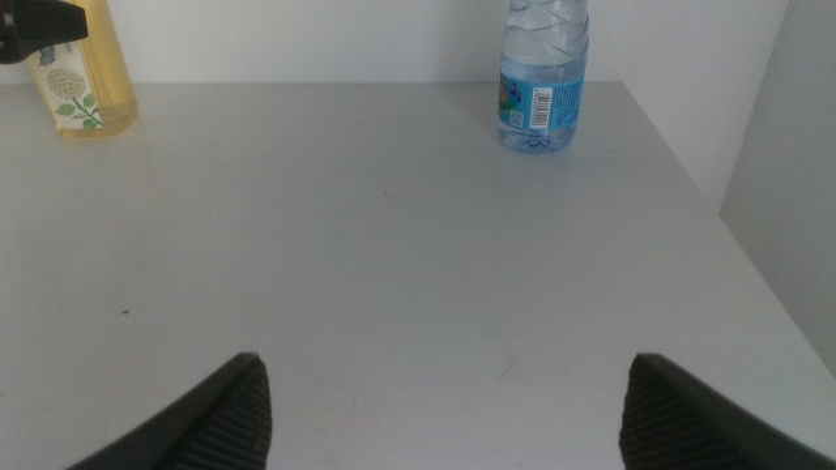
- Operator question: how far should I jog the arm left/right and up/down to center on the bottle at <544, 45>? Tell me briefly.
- Roughly 8 centimeters right and 5 centimeters up.
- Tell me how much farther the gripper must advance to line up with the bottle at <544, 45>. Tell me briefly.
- Looks like 35 centimeters.
